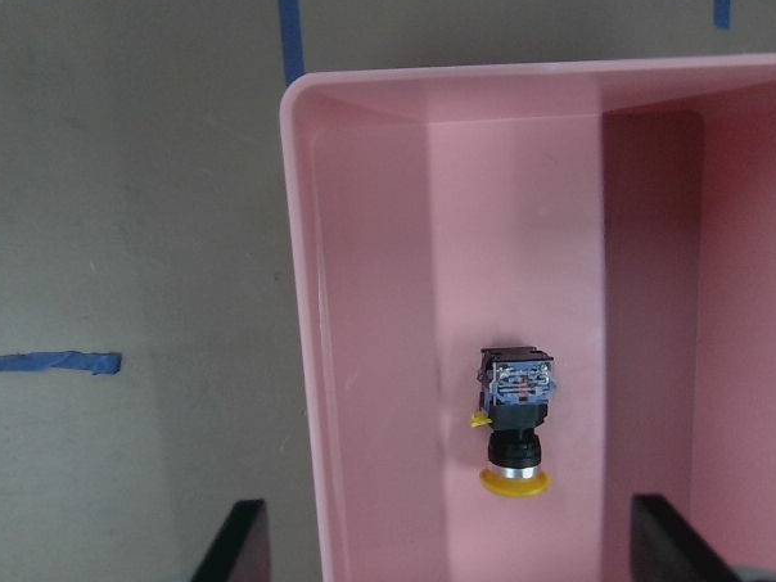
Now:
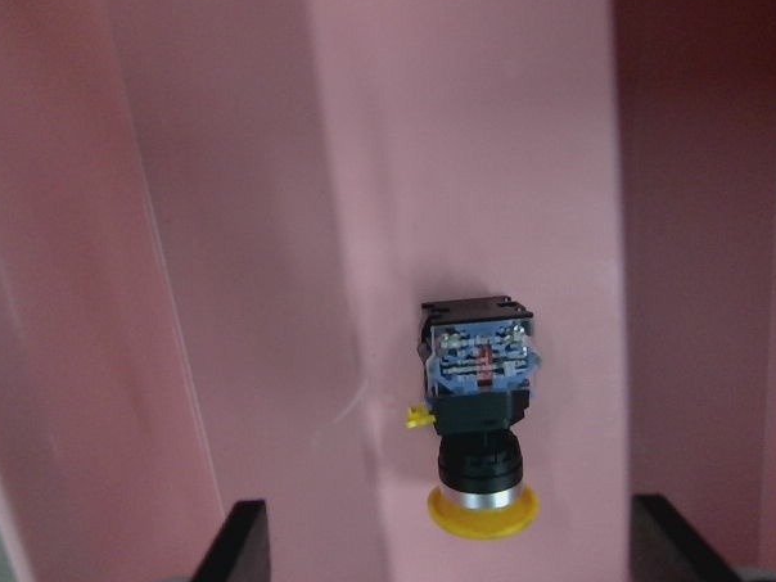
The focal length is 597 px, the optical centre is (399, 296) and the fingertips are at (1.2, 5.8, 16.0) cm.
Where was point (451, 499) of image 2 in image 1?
[496, 472]
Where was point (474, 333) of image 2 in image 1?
[519, 368]
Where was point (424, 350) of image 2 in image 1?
[483, 378]
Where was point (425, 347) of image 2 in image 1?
[484, 376]
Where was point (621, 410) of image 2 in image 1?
[601, 421]
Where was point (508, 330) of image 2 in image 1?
[538, 367]
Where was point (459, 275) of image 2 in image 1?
[504, 333]
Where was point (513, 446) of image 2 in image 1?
[536, 440]
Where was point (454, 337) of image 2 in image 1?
[506, 370]
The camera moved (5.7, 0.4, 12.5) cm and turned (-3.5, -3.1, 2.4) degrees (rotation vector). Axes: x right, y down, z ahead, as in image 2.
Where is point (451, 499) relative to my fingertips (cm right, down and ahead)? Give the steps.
Same point in image 1: (496, 472)
Lens distortion: small
Without the rotation = (496, 472) rotated by (3.5, 3.1, -2.4) degrees = (534, 430)
Disparity in x = 534 - 451 = 83 px
Pixels from centre = 534 - 399 = 135 px
Depth = (focal length * move right - pixels from centre * move ahead) / disparity = (597 * 5.7 - 135 * 12.5) / 83 = (3402.9 - 1687.5) / 83 = 1715.4 / 83 = 20.7 cm
Right of the camera = (x - centre x) * depth / focal length = (451 - 399) * 20.7 / 597 = 1.8 cm
Down from the camera = (y - centre y) * depth / focal length = (499 - 296) * 20.7 / 597 = 7.0 cm
Offset = (right, down, depth) - fingertips = (1.8, 7.0, 20.7) - (1.2, 5.8, 16.0) = (0.6, 1.2, 4.7) cm
Is that point where the fingertips would close? no
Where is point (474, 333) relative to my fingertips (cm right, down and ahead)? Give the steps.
Same point in image 1: (519, 368)
Lens distortion: small
Without the rotation = (519, 368) rotated by (3.5, 3.1, -2.4) degrees = (554, 326)
Disparity in x = 554 - 474 = 80 px
Pixels from centre = 554 - 399 = 155 px
Depth = (focal length * move right - pixels from centre * move ahead) / disparity = (597 * 5.7 - 155 * 12.5) / 80 = (3402.9 - 1937.5) / 80 = 1465.4 / 80 = 18.3 cm
Right of the camera = (x - centre x) * depth / focal length = (474 - 399) * 18.3 / 597 = 2.3 cm
Down from the camera = (y - centre y) * depth / focal length = (333 - 296) * 18.3 / 597 = 1.1 cm
Offset = (right, down, depth) - fingertips = (2.3, 1.1, 18.3) - (1.2, 5.8, 16.0) = (1.1, -4.7, 2.3) cm
Is that point where the fingertips would close? no
